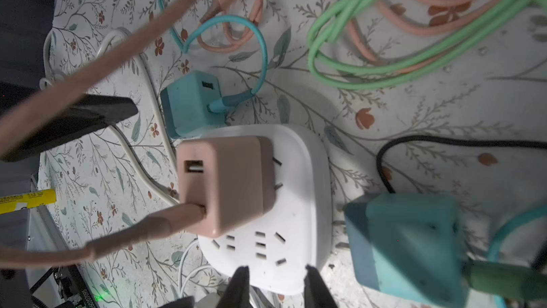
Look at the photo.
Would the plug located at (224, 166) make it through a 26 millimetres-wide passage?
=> nope
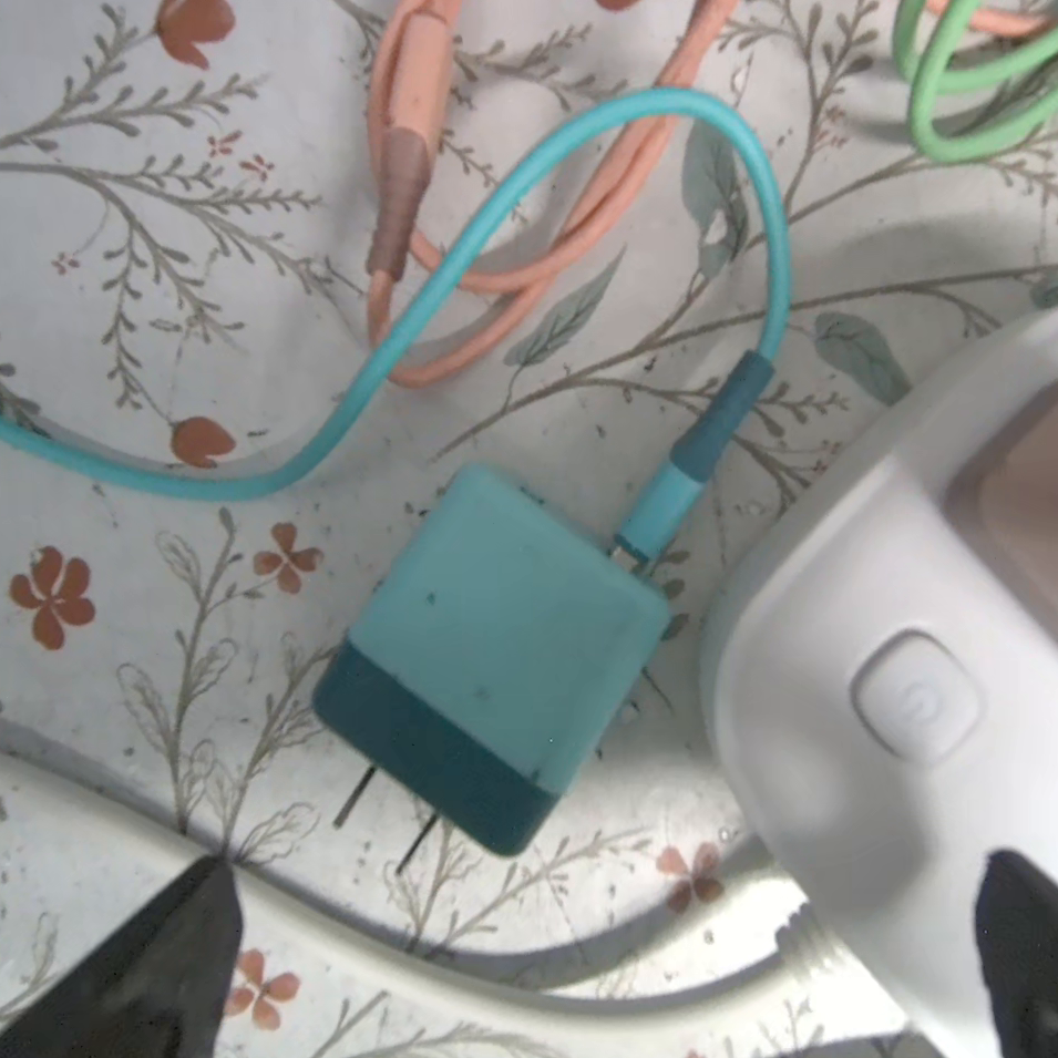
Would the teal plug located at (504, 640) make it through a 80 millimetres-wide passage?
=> yep
